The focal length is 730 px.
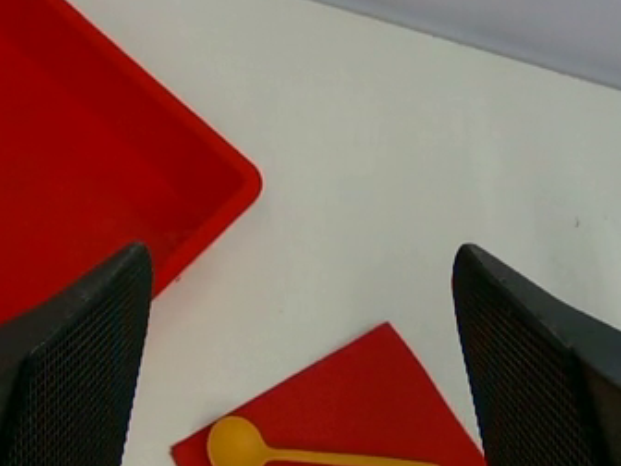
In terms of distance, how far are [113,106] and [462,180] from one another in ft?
1.09

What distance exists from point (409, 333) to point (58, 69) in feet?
1.14

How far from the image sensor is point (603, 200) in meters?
0.75

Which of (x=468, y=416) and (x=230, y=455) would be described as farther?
(x=468, y=416)

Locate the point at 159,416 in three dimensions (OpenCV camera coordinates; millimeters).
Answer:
(-100, 121, 492)

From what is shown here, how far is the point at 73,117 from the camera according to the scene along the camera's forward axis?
56.5cm

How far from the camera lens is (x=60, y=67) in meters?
0.56

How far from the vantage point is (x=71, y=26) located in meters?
0.52

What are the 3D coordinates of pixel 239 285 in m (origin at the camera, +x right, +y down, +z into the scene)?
(-0.054, 0.039, 0.557)

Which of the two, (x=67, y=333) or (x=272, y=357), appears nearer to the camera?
(x=67, y=333)

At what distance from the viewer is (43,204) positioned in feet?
1.72

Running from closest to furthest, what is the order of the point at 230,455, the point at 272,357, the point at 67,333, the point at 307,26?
1. the point at 67,333
2. the point at 230,455
3. the point at 272,357
4. the point at 307,26

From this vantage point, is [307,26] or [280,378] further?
[307,26]

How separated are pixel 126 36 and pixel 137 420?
1.098 feet

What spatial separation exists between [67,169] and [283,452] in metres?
0.26

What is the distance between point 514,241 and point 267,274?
251 millimetres

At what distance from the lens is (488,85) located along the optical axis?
77.4 cm

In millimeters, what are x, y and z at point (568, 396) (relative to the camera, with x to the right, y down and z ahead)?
(32, 20, 91)

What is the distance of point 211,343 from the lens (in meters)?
0.53

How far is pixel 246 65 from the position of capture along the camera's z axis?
0.67 meters

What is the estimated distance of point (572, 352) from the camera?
93 mm

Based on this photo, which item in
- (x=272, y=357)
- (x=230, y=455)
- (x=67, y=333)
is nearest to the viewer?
(x=67, y=333)

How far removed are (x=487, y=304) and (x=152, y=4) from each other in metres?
0.60
